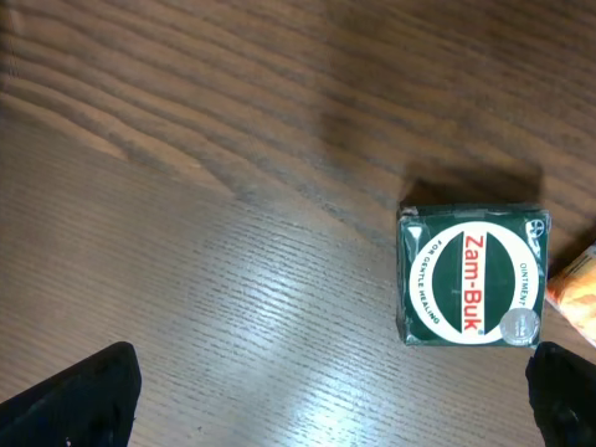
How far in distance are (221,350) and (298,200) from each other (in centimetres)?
9.6

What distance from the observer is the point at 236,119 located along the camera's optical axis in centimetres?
20.2

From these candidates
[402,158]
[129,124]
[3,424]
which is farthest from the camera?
[129,124]

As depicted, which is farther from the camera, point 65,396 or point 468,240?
point 468,240

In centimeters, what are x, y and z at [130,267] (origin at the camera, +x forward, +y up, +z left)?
(22.8, -2.4, 9.1)

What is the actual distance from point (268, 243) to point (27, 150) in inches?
5.49

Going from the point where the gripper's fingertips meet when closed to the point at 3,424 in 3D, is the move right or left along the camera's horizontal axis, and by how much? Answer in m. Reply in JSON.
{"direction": "left", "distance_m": 0.053}

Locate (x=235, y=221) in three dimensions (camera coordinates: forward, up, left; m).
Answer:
(0.212, 0.001, 0.032)

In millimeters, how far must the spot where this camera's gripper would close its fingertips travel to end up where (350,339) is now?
122

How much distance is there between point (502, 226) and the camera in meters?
0.162

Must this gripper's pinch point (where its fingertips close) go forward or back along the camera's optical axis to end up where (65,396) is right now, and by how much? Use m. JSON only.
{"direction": "back", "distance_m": 0.017}

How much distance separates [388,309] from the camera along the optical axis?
0.205 m

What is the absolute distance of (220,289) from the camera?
22.1 centimetres

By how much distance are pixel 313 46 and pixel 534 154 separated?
115mm

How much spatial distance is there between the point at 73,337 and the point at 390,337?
0.182m

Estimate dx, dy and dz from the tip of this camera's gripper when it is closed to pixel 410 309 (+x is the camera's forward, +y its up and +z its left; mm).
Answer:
(82, -5, -44)

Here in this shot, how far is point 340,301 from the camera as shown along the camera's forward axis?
0.686 feet

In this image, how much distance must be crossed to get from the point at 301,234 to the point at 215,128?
0.222 ft

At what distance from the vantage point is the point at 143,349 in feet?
0.777

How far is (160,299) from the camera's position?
228 millimetres

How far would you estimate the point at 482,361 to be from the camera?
201 millimetres

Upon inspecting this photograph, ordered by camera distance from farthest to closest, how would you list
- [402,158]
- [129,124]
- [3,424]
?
1. [129,124]
2. [402,158]
3. [3,424]

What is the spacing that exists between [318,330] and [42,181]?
0.169m

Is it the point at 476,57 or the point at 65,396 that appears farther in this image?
the point at 476,57

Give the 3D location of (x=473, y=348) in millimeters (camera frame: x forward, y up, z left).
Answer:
(200, -64, -91)

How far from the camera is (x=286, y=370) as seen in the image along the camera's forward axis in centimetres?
22.2

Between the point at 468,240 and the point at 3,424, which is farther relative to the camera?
the point at 468,240
